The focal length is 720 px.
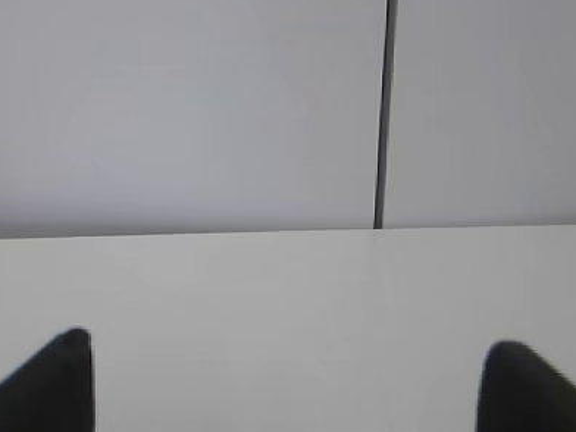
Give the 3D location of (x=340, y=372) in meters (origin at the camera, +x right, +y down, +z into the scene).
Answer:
(0.036, 0.108, 0.506)

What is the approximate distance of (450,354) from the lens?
523mm

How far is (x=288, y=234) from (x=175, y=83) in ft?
0.565

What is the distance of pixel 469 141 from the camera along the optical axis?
633 millimetres

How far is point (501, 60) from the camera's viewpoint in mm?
594

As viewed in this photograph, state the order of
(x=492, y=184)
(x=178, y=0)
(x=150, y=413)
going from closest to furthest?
(x=150, y=413)
(x=178, y=0)
(x=492, y=184)

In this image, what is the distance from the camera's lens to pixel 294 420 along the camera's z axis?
468mm

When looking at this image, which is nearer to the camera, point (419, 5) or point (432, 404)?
point (432, 404)

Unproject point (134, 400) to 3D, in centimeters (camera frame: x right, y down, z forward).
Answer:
(-10.1, 12.1, 48.4)

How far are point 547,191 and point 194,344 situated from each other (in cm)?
35.3

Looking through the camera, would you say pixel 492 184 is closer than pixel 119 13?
No

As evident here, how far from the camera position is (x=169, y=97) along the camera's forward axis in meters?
0.602

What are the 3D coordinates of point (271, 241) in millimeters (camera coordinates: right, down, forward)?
(-15, 23, 652)

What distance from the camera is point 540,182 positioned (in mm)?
661

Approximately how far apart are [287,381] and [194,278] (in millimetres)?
141

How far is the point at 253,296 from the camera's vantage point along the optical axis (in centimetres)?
58.1

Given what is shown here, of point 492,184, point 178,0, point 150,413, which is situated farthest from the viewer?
point 492,184

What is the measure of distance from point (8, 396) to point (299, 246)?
1.810ft

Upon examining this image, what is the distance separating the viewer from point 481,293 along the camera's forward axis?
0.586m

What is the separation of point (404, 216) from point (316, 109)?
0.138m

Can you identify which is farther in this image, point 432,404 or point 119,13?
point 119,13

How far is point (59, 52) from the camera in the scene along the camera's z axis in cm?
57.7

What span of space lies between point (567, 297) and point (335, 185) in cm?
21.2
